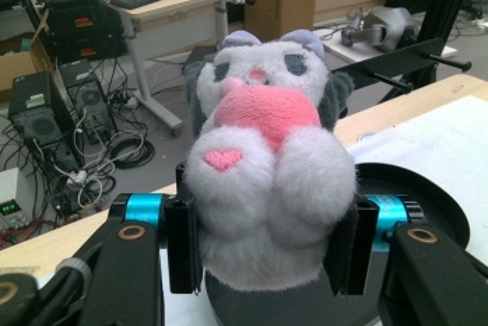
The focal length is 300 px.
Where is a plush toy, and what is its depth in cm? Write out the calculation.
Pixel: (270, 172)
Edge pixels: (188, 160), (353, 160)
Size in pixels = 353 - 188 = 165 px
True size ≈ 4.2 cm
Distance = focal length × true size / size in pixels = 300 × 4.2 / 165 = 7.6 cm
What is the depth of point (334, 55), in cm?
225.4
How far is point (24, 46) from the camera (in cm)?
195.3
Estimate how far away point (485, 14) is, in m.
2.613
